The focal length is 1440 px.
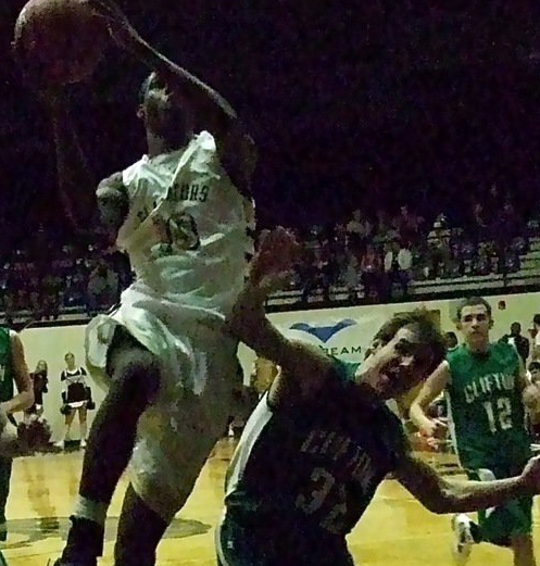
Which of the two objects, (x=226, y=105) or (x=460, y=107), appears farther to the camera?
(x=460, y=107)

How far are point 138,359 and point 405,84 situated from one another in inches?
738

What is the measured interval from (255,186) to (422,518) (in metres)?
11.9

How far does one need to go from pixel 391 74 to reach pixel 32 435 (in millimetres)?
17278

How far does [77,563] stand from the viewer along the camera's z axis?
3.28 meters

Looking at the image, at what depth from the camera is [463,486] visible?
3.78m

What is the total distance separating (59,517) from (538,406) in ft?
13.2

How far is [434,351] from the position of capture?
11.5 feet

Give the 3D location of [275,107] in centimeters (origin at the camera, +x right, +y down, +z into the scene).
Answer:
(8, -252, 2086)

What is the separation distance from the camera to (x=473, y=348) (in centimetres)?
675

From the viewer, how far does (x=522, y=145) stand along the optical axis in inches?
876

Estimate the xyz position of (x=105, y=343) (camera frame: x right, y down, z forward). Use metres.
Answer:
(-0.39, 0.15, 3.45)

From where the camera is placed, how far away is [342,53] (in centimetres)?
2051

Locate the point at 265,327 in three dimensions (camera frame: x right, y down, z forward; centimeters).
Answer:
(-1, 10, 322)

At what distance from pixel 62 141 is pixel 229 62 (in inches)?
613

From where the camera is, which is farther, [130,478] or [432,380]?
[432,380]

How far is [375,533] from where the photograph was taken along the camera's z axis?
9.99 m

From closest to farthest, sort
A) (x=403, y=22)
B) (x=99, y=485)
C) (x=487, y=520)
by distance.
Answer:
(x=99, y=485)
(x=487, y=520)
(x=403, y=22)

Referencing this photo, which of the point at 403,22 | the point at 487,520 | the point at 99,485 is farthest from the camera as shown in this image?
the point at 403,22

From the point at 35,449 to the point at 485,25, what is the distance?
637 inches

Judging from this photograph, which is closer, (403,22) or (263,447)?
(263,447)

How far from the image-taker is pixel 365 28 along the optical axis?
66.5ft

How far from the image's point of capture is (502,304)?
1790cm
